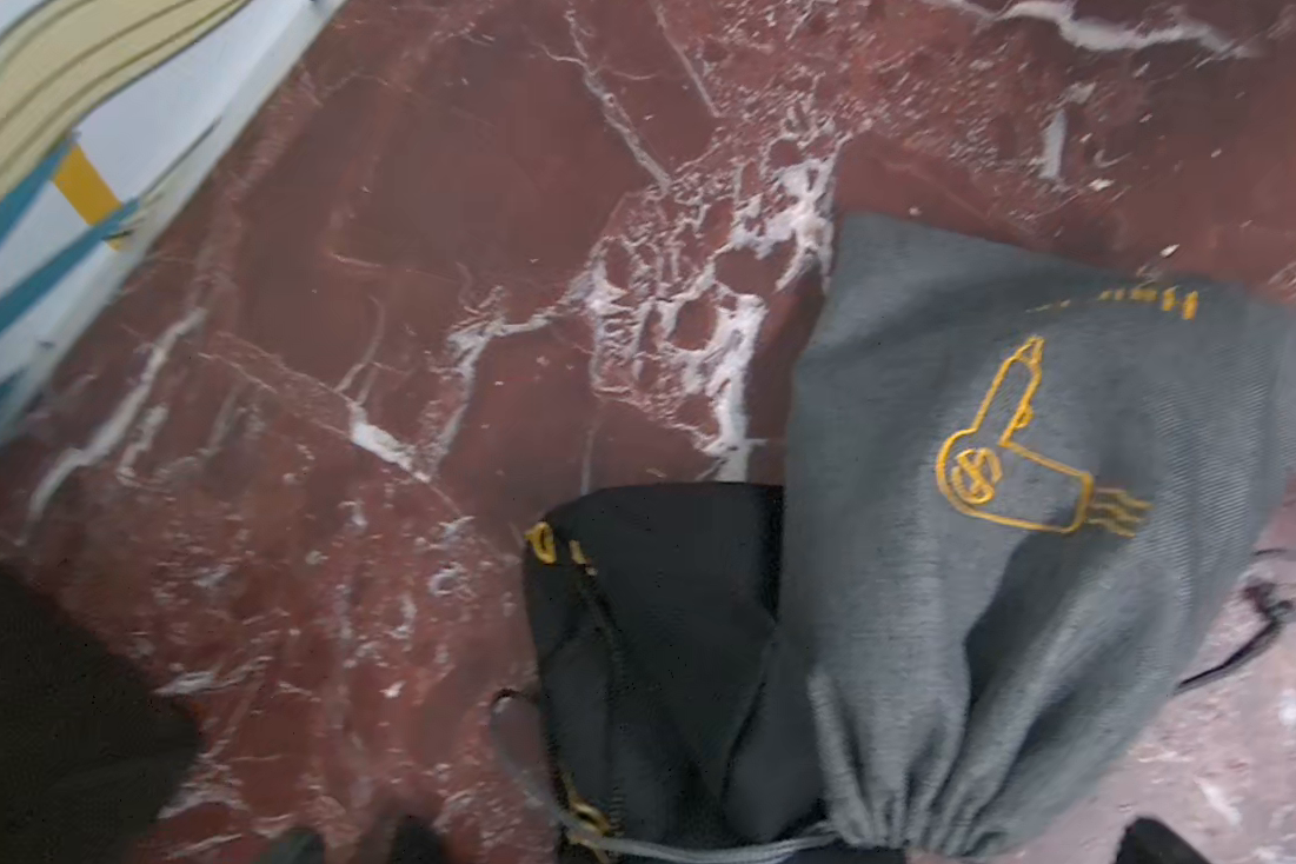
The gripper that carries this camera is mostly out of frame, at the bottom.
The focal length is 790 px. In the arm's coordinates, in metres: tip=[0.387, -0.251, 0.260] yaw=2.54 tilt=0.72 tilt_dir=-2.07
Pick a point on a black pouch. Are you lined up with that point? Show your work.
Black pouch: pixel (669, 683)
Where the gripper would land if lowered vertically: (764, 725)
Gap right in the picture ~ -0.027 m
Gap up in the picture ~ 0.009 m
Picture right, in the arm's axes = (cos(yaw), sin(yaw)) = (cos(2.54), sin(2.54)) = (-0.824, 0.566)
Picture up, in the arm's axes = (-sin(yaw), cos(yaw)) = (-0.566, -0.824)
Move = gap right * picture right + gap up * picture up = -0.027 * (-0.824, 0.566) + 0.009 * (-0.566, -0.824) = (0.017, -0.023) m
New position = tip + move = (0.387, -0.251) + (0.017, -0.023) = (0.404, -0.274) m
Length of the move = sqrt(0.017**2 + (-0.023)**2) = 0.029 m
Lined up (within 0.02 m)? 0.029 >= 0.02, so no
